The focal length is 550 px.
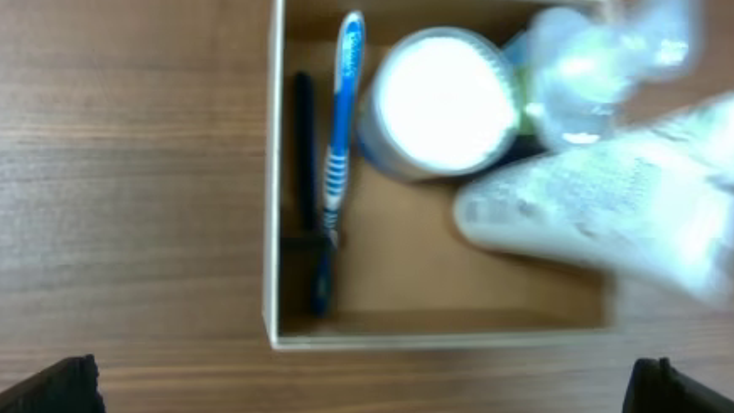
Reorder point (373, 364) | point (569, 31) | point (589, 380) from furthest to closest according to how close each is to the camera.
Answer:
point (589, 380)
point (373, 364)
point (569, 31)

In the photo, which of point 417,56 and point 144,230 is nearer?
point 417,56

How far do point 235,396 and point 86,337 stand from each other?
95 mm

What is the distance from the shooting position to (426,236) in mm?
369

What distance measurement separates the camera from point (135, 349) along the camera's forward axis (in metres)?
0.332

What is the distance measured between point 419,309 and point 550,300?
0.095 meters

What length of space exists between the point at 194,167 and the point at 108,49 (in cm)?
9.1

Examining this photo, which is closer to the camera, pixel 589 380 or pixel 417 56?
pixel 417 56

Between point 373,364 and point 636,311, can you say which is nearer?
point 373,364

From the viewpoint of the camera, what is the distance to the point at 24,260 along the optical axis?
32.3 centimetres

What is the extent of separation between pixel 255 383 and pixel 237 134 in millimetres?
157

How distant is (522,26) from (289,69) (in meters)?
0.150

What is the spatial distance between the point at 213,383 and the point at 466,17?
269 mm

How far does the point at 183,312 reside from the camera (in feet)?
1.109

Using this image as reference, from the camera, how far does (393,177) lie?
0.364 meters

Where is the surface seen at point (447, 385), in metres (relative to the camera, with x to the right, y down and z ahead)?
(0.054, 0.118, 0.366)

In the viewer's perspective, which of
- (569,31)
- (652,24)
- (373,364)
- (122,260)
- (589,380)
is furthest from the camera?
(589,380)

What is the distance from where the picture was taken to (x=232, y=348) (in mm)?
342

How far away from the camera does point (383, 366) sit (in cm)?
35.9

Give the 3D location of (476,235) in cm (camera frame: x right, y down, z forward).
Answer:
(6.5, 1.7, 32.6)

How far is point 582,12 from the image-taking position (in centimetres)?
29.4

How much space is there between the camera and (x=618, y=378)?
38.9 centimetres

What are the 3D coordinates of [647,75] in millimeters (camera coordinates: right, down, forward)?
(123, -58, 237)
